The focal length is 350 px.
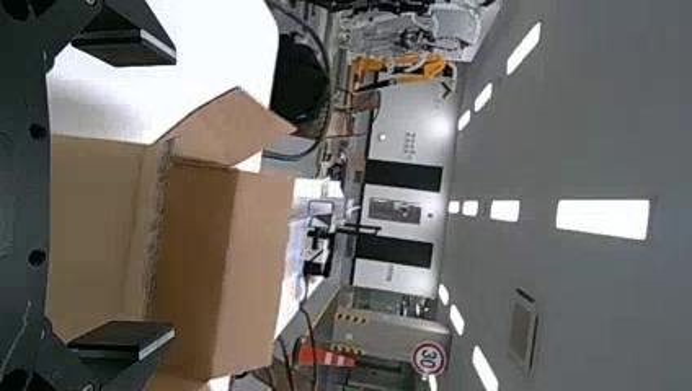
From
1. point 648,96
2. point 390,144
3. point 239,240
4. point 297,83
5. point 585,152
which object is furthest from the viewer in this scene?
point 390,144

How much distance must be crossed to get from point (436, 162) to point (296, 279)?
28.639ft

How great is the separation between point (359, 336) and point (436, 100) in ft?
21.068

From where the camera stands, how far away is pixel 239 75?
1.892ft

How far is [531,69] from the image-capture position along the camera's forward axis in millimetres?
4920

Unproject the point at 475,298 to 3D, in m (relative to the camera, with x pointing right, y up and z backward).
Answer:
(2.245, -1.826, -6.113)

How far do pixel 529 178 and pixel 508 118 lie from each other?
5.266 ft

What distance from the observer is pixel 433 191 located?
9.702 metres

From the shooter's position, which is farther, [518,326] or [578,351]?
[518,326]

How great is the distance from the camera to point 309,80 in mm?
1302

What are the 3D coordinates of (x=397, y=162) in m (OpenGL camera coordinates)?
(1.413, 0.892, -9.811)

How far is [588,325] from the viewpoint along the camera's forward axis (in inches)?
109.73

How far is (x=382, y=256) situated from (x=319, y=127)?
28.636 feet

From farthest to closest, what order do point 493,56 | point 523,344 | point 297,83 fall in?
point 493,56
point 523,344
point 297,83

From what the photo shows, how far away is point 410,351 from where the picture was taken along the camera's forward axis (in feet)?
25.554

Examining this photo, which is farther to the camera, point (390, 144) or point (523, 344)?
point (390, 144)

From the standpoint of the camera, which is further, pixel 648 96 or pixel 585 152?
pixel 585 152

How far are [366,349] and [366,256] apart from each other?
108.06 inches

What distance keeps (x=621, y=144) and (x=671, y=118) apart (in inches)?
19.27

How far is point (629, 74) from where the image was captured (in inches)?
107.91

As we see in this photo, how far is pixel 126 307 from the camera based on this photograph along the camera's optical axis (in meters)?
0.228

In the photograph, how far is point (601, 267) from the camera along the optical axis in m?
2.736

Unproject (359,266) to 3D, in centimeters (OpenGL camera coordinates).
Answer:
(38.1, -205.3, -1002.7)
